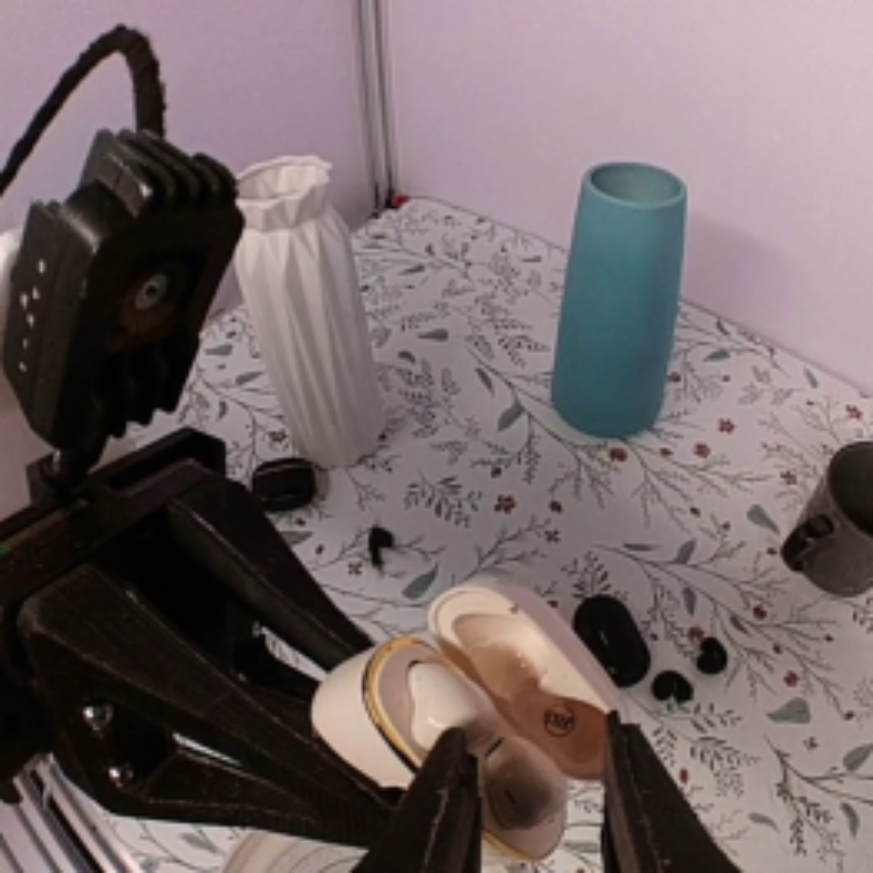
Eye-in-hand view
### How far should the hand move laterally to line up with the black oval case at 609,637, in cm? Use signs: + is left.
-5.2

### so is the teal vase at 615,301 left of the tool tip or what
no

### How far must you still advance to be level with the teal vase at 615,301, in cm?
35.7

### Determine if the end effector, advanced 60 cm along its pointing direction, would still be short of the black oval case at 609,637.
no

